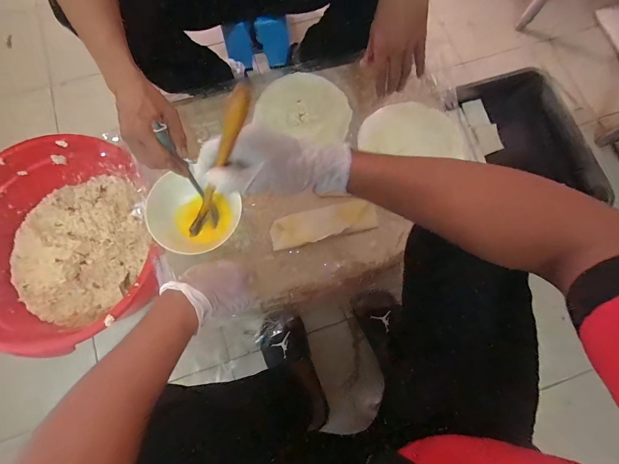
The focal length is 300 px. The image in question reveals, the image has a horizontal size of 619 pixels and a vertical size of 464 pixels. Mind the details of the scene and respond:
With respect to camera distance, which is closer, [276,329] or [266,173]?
[266,173]

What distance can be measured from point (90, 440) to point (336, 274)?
37.4 cm

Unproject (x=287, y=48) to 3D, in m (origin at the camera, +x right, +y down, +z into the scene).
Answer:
(-0.061, -0.502, 0.837)

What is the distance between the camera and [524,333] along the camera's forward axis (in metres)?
0.38

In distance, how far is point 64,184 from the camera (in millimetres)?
742

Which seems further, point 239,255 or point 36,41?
point 36,41

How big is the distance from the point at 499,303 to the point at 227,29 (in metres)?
0.87

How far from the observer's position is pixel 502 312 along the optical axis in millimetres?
395

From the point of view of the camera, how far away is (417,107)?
0.58m

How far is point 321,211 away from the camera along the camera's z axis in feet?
1.76

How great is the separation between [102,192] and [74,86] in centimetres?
40.3

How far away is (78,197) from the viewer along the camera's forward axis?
2.466ft

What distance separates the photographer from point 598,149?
888 millimetres

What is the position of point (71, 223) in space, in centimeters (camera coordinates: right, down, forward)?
(-57.5, -2.0, 73.2)

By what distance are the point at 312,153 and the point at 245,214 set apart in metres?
0.26

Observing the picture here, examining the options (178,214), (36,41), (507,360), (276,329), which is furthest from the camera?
(36,41)

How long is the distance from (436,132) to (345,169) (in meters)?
0.35

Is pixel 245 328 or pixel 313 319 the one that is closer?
pixel 245 328

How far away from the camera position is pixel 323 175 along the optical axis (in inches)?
12.25

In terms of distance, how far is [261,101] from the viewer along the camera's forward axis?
0.60 m

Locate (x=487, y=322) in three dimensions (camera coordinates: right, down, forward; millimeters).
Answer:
(244, 125, 415)

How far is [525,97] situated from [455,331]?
2.586ft

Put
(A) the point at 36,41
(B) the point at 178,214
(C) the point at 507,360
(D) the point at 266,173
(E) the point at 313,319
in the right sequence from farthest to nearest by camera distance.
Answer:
(A) the point at 36,41, (E) the point at 313,319, (B) the point at 178,214, (C) the point at 507,360, (D) the point at 266,173
